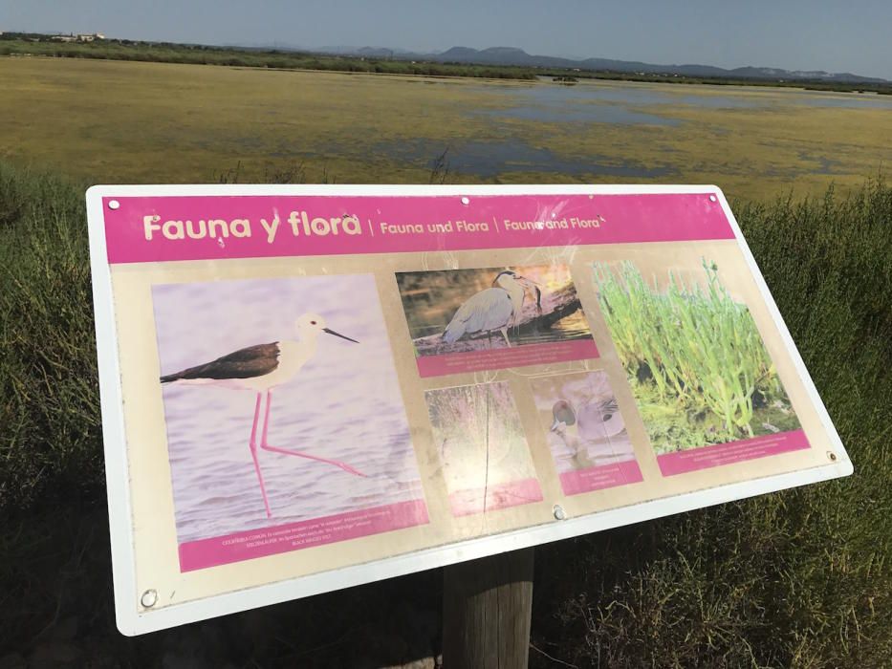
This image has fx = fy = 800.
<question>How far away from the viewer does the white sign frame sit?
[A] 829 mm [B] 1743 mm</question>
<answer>A</answer>
